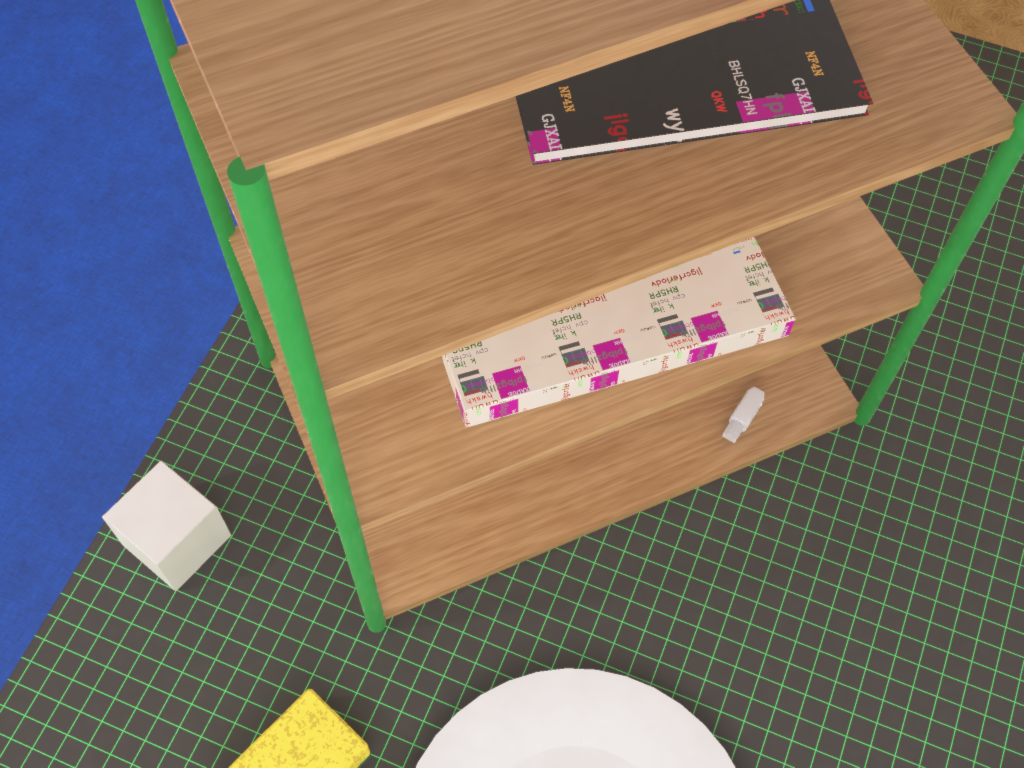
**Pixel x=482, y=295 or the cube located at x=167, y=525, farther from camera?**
cube located at x=167, y=525

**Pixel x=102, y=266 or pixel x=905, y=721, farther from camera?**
pixel x=102, y=266

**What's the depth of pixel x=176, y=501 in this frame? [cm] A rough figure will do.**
95

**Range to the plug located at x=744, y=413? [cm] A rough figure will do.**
103

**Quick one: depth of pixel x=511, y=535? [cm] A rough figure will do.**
99

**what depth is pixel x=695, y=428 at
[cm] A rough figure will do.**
104

